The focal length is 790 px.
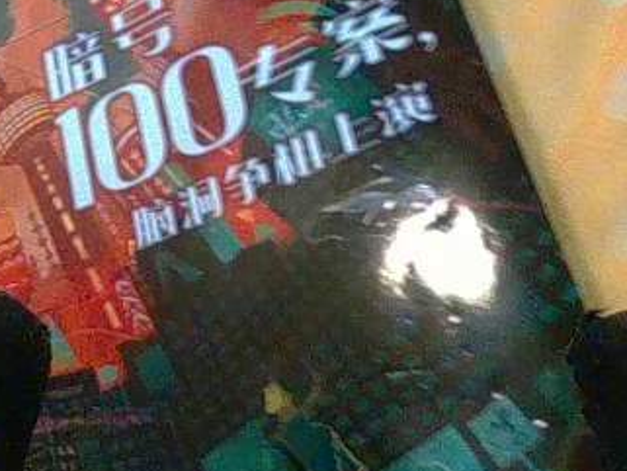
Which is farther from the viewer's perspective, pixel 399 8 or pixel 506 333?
pixel 399 8

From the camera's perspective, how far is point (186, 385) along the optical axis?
0.467ft

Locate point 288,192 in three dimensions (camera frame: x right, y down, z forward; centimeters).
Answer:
(-0.5, -0.8, 14.9)

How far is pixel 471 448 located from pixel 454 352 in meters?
0.016

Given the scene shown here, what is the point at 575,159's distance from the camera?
0.452ft

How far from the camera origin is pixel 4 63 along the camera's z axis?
0.185 metres

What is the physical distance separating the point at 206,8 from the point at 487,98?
0.063 m

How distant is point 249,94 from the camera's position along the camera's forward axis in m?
0.157

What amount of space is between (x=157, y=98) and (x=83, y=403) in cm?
6.4

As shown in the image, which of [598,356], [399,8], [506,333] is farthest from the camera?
[399,8]

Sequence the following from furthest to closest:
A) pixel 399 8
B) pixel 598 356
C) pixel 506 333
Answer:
1. pixel 399 8
2. pixel 506 333
3. pixel 598 356

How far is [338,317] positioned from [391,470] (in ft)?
0.089

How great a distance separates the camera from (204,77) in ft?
0.533

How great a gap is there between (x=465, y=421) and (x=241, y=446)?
0.127ft

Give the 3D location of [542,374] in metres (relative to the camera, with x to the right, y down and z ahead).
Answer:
(0.035, 0.022, 0.124)

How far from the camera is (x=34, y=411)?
0.307 ft

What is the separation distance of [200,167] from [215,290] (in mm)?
26

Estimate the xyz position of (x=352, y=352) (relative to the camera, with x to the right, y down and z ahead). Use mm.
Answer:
(6, 20, 134)

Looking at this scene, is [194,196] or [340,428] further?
[194,196]

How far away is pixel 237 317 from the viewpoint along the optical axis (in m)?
0.144

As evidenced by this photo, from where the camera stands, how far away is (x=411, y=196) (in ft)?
0.466

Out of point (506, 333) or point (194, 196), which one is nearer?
point (506, 333)

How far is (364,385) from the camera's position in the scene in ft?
0.431
